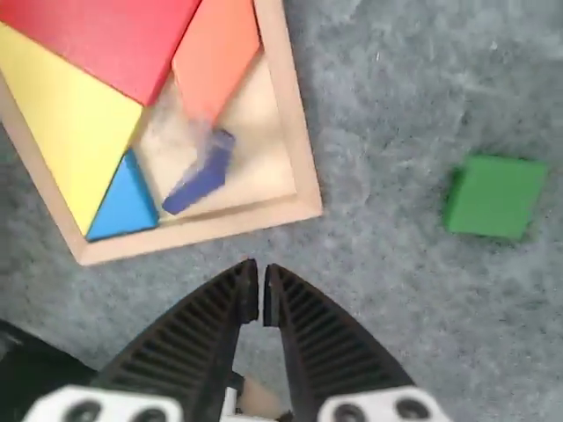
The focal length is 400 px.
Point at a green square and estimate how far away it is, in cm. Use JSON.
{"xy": [493, 196], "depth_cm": 18.0}
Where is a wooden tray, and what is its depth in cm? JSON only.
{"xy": [292, 132], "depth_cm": 17.3}
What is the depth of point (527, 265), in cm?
20.4
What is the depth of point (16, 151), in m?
0.186
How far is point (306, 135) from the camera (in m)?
0.172
